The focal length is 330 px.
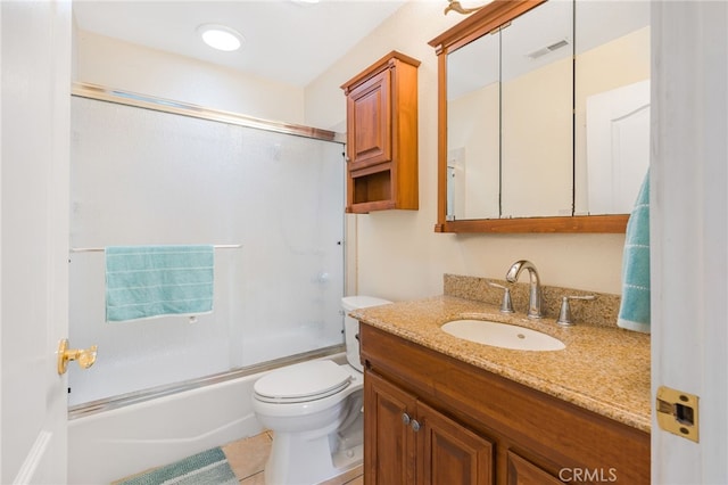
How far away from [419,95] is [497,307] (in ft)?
3.65

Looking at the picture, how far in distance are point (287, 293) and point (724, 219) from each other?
228 centimetres

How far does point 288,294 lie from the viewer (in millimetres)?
2381

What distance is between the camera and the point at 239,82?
2.53m

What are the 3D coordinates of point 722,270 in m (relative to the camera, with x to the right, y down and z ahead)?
(0.35, 0.03, 0.32)

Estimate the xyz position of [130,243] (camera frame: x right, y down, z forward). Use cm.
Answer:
(-136, 0, 192)

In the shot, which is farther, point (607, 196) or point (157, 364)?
point (157, 364)

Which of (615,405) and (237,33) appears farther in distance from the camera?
(237,33)

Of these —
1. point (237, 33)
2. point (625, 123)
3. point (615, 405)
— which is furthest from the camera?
point (237, 33)

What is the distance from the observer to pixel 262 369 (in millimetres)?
2068

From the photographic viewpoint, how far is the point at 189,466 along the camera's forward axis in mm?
1692

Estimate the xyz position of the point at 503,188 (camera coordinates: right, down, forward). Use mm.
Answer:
(566, -219, 1338)

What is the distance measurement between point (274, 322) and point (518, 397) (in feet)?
6.13

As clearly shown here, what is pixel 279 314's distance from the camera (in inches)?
92.3

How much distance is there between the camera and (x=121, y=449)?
1.61 metres

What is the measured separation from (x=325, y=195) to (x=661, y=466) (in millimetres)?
2269

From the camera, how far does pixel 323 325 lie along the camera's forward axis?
244 cm

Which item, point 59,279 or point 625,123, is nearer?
point 59,279

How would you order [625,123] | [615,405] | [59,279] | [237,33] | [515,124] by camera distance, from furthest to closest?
1. [237,33]
2. [515,124]
3. [625,123]
4. [59,279]
5. [615,405]

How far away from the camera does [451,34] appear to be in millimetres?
1458

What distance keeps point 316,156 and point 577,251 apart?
181cm

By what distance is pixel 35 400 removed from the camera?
54cm

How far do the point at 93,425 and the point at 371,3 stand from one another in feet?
8.38
